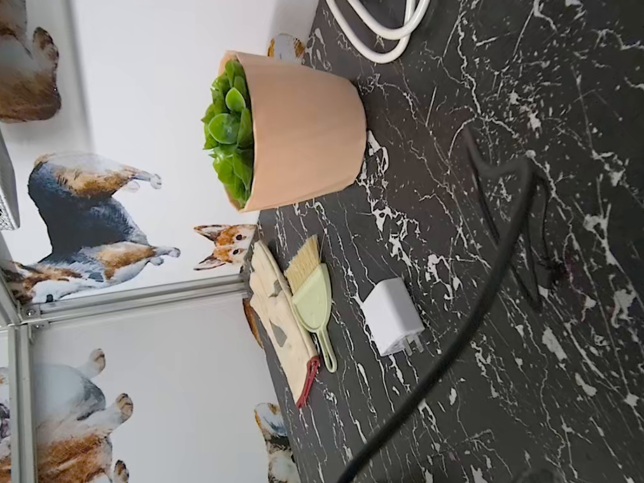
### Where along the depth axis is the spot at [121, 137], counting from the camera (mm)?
601 millimetres

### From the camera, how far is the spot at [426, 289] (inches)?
14.6 inches

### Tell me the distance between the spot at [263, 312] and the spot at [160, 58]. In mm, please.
403 millimetres

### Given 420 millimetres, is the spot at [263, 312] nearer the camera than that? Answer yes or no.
no

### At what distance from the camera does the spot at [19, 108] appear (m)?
0.528 metres

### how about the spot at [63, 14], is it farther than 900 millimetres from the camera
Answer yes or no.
no

